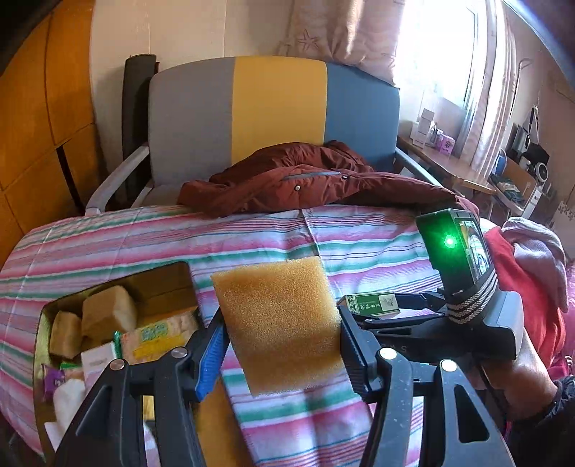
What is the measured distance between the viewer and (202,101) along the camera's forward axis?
2.245 ft

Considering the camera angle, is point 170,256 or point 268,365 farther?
point 170,256

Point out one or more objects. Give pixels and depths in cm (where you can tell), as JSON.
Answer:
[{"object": "open dark box", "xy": [169, 273], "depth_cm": 25.1}, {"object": "striped bedspread", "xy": [359, 236], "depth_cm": 38.7}, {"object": "wooden wardrobe", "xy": [39, 107]}, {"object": "dark red jacket", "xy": [308, 179], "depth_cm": 39.6}, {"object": "yellow sponge", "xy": [276, 319], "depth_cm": 9.9}]

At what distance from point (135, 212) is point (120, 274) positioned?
173mm

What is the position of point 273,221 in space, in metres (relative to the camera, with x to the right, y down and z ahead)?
(-0.017, -0.052, 0.391)

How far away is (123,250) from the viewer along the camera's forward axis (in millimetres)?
322

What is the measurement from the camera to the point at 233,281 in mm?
104

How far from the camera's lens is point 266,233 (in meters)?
0.37

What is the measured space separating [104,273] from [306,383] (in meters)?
0.36

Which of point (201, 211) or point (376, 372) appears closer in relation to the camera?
point (376, 372)

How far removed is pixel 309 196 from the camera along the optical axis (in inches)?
15.86

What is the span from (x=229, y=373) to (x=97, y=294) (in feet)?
0.63

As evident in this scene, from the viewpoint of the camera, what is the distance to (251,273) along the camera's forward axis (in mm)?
108

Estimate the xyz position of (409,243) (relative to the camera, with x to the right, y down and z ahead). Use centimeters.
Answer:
(25.0, -1.5, 38.7)

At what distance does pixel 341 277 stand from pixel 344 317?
0.723ft

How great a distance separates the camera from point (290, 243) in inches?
14.41

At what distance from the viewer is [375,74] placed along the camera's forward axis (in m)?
0.67

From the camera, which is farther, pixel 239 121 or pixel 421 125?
pixel 421 125
